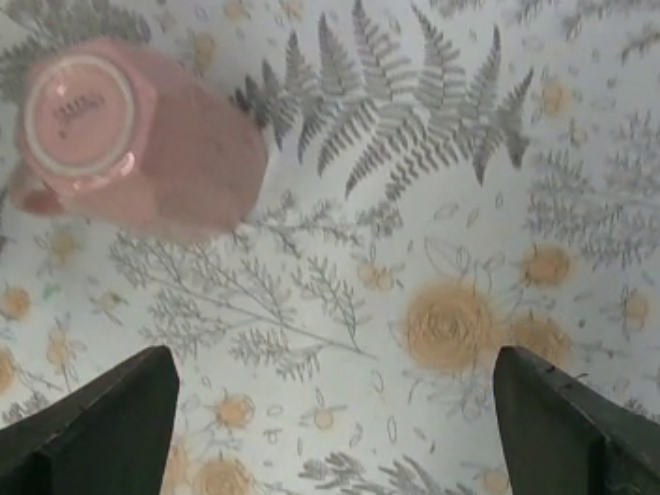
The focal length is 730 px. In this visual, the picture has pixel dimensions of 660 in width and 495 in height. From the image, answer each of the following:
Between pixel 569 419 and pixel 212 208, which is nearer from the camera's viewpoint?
pixel 569 419

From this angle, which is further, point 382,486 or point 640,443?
point 382,486

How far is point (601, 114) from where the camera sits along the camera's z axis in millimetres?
352

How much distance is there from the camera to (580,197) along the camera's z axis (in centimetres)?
35.1

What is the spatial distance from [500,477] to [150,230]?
20.2 centimetres

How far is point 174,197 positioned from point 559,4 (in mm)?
209

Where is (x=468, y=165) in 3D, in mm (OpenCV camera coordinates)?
(68, -40, 363)

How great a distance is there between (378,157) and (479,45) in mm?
74

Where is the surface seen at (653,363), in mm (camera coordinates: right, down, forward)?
(152, 54, 339)

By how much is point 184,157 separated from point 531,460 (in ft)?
0.71

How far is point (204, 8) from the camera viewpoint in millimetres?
397

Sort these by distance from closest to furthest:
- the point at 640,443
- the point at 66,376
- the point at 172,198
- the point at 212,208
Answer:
the point at 640,443 → the point at 172,198 → the point at 212,208 → the point at 66,376

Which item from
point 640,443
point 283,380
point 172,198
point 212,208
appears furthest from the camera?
point 283,380

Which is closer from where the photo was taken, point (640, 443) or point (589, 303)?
point (640, 443)

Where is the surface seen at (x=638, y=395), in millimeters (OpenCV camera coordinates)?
(145, 69, 339)

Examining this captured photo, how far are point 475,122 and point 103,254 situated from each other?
0.21 metres

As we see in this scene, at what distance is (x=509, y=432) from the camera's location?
0.14 metres

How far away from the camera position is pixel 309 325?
373mm

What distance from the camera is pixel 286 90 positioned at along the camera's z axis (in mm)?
384

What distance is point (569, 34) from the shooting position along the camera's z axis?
0.36 m

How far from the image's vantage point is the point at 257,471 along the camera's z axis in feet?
1.22

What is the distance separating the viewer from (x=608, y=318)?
1.129 ft
